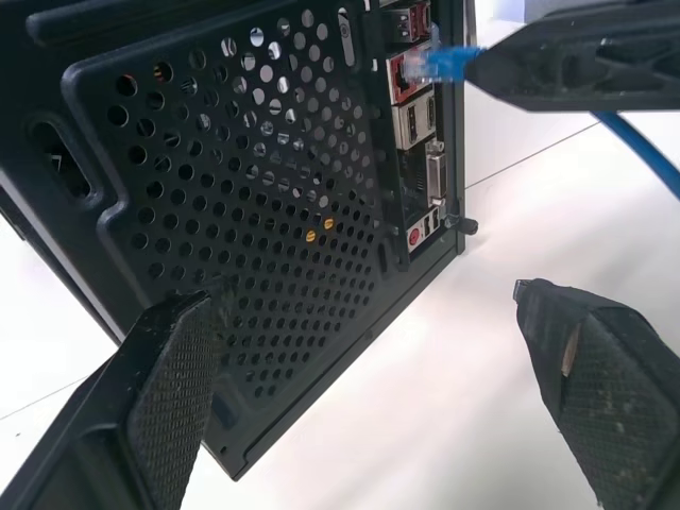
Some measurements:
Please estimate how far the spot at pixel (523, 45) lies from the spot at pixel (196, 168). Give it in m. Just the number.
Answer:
0.106
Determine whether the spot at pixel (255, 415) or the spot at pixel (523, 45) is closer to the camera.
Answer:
spot at pixel (523, 45)
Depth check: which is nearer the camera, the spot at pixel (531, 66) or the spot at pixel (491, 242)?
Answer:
spot at pixel (531, 66)
